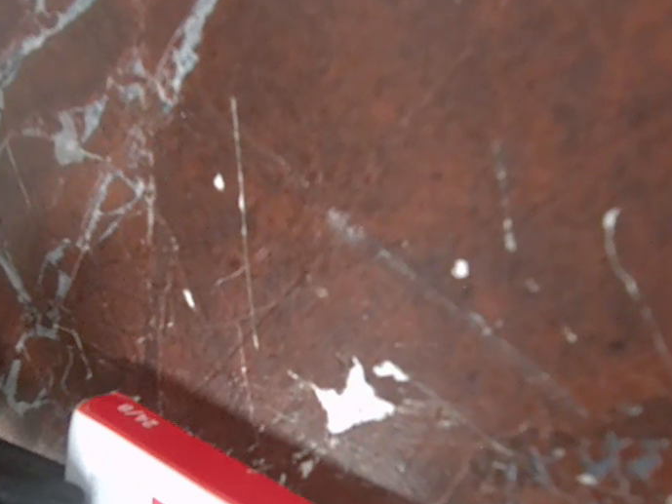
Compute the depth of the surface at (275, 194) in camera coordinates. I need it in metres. 0.098 m
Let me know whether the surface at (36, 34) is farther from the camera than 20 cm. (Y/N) N
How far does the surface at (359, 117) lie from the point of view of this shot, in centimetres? 9.1 cm
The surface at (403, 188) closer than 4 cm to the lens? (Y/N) N
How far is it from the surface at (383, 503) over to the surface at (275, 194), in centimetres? 4.5 cm
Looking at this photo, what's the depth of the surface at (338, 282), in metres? 0.093 m
